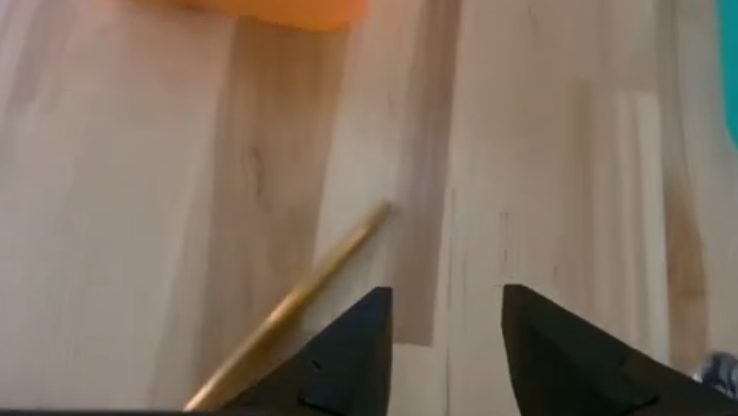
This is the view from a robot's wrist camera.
What depth would a depth sensor at the camera report for point x=467, y=381? Use centimeters.
16.4 cm
From where this photo was taken, how far away is point x=219, y=168? Use centimeters.
18.2 cm
the depth at point x=26, y=201? Use centimeters.
17.6 cm
What is the distance between the camera and point x=660, y=221? Use centimeters.
18.5 cm
Quick one: depth of point x=624, y=288? Use centimeters.
17.6 cm
Please tell me the depth of point x=583, y=16 as seen from the camera. Use centimeters.
21.1 cm
